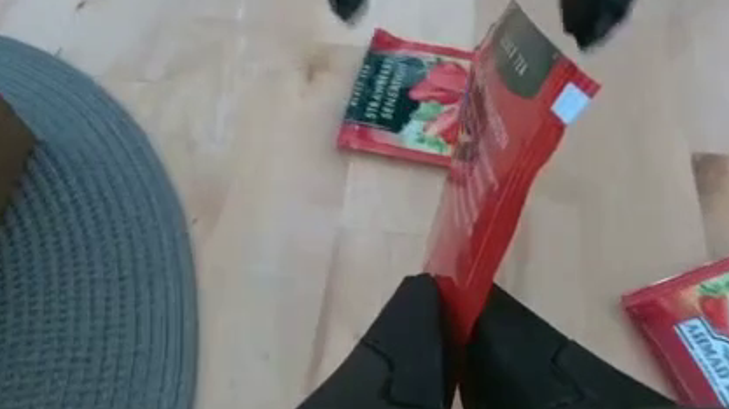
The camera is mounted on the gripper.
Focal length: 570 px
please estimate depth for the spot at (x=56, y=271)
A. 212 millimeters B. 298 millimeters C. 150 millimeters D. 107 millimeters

A

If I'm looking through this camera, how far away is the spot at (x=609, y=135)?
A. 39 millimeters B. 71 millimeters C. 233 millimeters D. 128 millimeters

C

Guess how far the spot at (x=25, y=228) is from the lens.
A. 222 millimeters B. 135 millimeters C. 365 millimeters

A

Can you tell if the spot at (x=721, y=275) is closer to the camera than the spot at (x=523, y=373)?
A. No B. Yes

A

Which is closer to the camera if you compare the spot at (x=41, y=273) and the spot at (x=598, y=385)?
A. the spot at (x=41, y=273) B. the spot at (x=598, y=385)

B

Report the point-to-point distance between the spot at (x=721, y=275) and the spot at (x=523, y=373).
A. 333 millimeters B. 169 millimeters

B

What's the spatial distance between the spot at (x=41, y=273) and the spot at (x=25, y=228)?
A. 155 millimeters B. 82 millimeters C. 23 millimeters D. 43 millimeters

C

